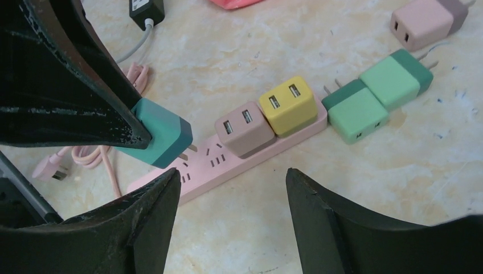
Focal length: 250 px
Input: Starting at the socket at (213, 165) in the picture, which direction, left or right, leads horizontally to the yellow USB plug at (287, 103)?
Output: right
Input: To swap the yellow USB plug at (287, 103) and the teal plug at (168, 128), which way should someone at the camera slide the teal plug at (168, 128), right or left?
Output: right
Input: A scanner reads this picture one horizontal line at a time, beginning with the bottom line. Which of the socket or the yellow USB plug at (287, 103) does it reach first?
Output: the socket
Input: Scanning this photo from top to bottom, which do you reach first, the yellow USB plug at (287, 103) or the socket?
Output: the yellow USB plug
